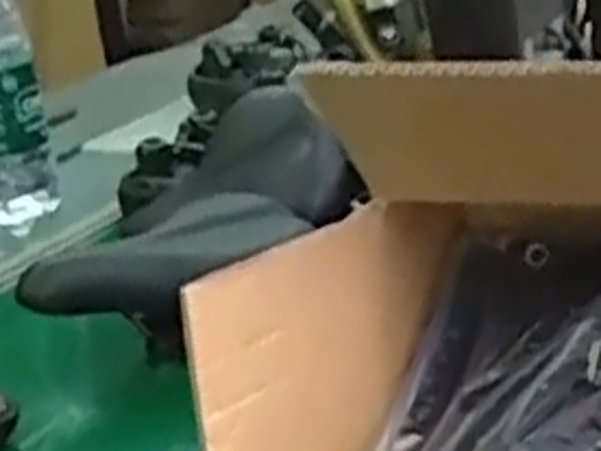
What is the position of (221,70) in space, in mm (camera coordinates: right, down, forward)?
(-109, -212, 1694)

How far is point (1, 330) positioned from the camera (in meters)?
1.256

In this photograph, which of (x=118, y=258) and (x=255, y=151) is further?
(x=255, y=151)

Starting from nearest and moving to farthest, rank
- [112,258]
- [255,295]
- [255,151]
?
[255,295], [112,258], [255,151]

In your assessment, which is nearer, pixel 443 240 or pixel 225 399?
pixel 225 399

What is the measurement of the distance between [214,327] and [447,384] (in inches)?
6.66

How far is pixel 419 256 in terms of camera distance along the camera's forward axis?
70.3 centimetres

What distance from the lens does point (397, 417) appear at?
2.272ft

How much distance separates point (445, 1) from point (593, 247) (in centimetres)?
19.4

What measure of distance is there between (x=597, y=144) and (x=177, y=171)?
83.8cm

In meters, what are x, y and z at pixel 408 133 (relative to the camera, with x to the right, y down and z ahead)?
(0.048, -0.041, 0.543)

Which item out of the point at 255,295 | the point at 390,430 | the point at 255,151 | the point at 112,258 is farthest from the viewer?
the point at 255,151

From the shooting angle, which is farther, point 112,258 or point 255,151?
point 255,151

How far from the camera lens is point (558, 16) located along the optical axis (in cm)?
101.8

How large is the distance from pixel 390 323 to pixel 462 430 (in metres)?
0.077

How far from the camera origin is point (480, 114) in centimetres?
51.4

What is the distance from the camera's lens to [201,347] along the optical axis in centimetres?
58.3

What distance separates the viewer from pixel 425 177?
0.581m

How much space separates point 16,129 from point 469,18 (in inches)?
27.97

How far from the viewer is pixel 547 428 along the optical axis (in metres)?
0.622

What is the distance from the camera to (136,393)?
1.269m

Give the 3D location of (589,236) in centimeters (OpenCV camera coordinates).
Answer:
(19.4, 0.7, 80.9)
